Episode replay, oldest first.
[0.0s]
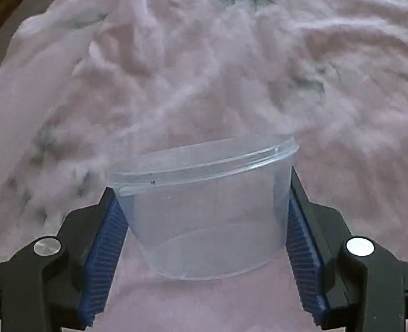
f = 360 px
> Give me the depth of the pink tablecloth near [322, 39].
25.6 cm
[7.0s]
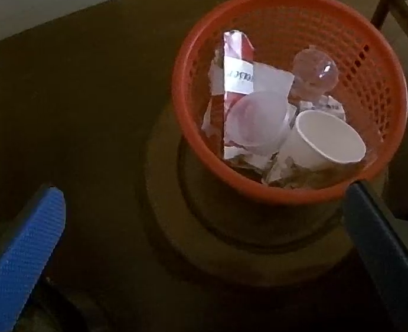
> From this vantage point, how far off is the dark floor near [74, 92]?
92.2 cm
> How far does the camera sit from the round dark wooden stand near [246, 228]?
43.7 cm
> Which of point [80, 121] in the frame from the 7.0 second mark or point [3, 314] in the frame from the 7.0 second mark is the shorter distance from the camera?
point [3, 314] in the frame from the 7.0 second mark
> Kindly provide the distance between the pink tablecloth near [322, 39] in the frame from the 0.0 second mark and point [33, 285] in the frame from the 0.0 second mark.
25.7 cm
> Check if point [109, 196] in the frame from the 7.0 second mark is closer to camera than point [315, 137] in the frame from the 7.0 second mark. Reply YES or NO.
NO
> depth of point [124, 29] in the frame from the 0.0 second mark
24.0 cm
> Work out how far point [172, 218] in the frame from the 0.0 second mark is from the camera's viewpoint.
8.6 cm
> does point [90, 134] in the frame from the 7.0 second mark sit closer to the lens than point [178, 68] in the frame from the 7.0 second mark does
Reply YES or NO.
NO
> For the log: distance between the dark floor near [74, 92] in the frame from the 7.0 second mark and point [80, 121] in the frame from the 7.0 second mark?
9.3 cm
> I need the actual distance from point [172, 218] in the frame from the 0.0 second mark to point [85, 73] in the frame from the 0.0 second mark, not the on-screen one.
16.9 cm
